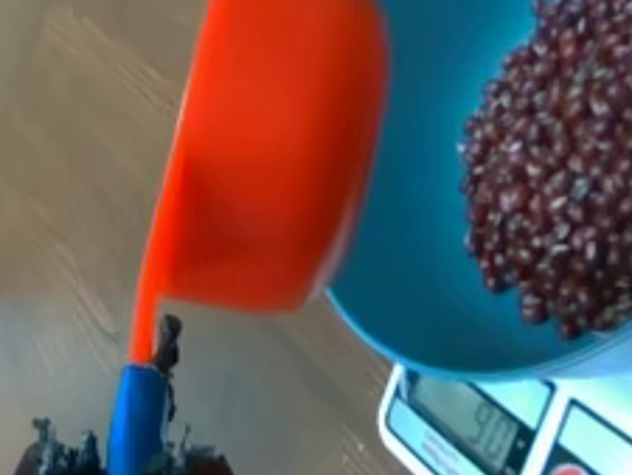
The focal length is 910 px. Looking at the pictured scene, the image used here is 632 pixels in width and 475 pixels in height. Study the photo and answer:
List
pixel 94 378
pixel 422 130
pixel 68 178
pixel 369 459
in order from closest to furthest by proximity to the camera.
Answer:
pixel 422 130 < pixel 369 459 < pixel 94 378 < pixel 68 178

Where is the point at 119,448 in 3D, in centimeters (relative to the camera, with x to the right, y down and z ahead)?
(-1.9, 2.0, 8.7)

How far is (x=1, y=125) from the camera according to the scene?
97.9cm

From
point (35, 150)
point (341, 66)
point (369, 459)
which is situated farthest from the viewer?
point (35, 150)

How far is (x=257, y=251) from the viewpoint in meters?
0.14

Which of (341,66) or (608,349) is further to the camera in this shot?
(608,349)

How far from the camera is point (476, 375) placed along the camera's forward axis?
23.4 centimetres

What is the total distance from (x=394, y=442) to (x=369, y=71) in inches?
10.08

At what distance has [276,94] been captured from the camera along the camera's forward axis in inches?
5.19

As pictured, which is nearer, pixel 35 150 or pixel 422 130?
pixel 422 130

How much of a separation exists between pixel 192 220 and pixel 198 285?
0.01 m

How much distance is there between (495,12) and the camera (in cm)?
33.1

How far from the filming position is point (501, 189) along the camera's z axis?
0.31 m

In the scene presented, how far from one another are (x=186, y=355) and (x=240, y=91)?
42.4 centimetres

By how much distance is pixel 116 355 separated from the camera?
0.61 meters

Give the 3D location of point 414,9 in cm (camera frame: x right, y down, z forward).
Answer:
(3.3, -8.0, 32.5)

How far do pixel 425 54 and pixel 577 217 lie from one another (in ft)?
0.28

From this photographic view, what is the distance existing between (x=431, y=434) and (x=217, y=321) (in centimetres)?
19.4

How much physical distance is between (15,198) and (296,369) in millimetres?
505

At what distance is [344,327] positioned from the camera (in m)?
0.44

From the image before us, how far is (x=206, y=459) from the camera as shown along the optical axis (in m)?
0.09

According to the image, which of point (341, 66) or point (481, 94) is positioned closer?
point (341, 66)

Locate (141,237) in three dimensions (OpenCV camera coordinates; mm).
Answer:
(-122, 0, 627)
